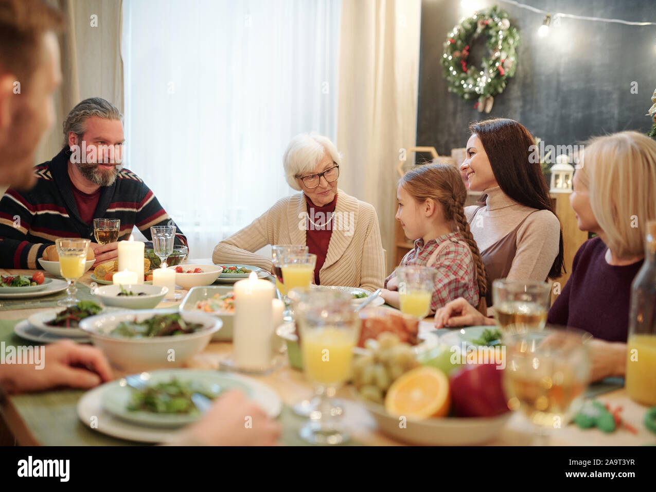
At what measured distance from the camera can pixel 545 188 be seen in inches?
104

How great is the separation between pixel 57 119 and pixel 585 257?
3.75m

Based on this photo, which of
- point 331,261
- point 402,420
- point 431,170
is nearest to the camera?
point 402,420

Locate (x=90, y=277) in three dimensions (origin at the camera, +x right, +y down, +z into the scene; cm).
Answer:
(-99, 13, 234)

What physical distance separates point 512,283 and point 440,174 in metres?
1.25

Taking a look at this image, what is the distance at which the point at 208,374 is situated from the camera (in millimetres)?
1079

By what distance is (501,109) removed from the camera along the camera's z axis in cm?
475

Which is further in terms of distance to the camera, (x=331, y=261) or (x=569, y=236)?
(x=569, y=236)

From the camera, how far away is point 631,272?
1.51 metres

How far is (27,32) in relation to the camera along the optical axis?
0.97 metres

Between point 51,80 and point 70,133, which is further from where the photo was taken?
point 70,133

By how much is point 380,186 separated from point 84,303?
410 centimetres

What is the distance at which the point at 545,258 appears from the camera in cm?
249

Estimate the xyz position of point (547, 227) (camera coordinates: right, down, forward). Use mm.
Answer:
(972, -81, 2497)

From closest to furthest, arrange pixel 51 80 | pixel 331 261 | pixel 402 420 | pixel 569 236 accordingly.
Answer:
1. pixel 402 420
2. pixel 51 80
3. pixel 331 261
4. pixel 569 236

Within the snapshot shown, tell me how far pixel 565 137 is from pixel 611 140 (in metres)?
2.93

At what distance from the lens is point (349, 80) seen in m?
5.17

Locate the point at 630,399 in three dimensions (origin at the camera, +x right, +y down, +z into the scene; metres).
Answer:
(0.59, 0.30, 1.10)

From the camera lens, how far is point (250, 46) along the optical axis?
4752 millimetres

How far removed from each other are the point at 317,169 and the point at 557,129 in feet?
7.45

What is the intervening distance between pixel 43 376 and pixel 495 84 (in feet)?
14.5

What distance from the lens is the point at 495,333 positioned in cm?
146

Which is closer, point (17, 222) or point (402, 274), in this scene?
point (402, 274)
